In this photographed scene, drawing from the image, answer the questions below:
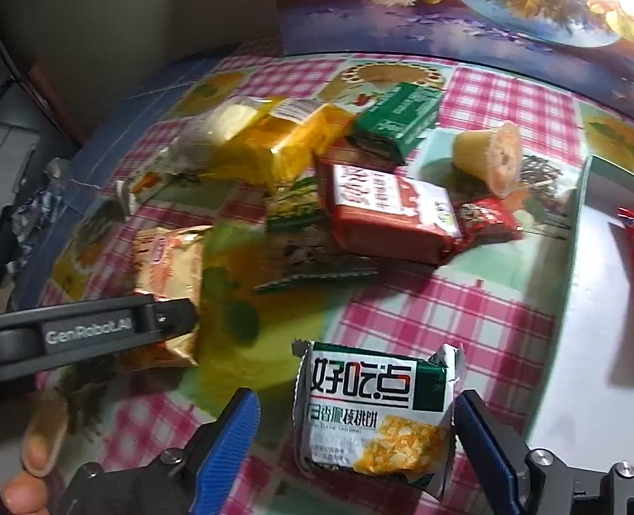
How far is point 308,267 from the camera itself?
0.166 metres

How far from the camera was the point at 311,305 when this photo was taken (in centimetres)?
17.1

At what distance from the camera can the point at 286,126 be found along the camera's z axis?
0.188 metres

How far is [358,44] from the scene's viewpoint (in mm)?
322

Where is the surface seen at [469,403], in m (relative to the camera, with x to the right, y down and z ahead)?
(0.051, 0.048, 0.090)

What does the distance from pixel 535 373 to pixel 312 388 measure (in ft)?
0.349

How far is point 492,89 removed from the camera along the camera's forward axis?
235 millimetres

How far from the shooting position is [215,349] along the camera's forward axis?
17.5 cm

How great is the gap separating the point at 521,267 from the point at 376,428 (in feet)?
0.383

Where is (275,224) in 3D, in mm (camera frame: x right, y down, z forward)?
(-23, -19, 180)

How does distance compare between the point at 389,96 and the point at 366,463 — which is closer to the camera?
the point at 366,463

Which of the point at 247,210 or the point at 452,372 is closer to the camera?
the point at 452,372

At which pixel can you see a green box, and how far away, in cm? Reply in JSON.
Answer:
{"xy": [395, 118], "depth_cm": 19.9}

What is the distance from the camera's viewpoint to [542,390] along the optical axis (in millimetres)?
94

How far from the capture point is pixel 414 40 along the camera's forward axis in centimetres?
28.5

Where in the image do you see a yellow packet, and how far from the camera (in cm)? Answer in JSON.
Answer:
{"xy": [291, 144], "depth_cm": 18.9}

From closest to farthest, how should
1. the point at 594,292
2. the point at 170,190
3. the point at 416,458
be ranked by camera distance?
the point at 416,458
the point at 594,292
the point at 170,190

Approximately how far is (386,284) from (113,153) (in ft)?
1.521

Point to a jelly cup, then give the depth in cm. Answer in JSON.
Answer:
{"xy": [493, 157], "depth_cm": 15.2}

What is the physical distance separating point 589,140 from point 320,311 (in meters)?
0.257
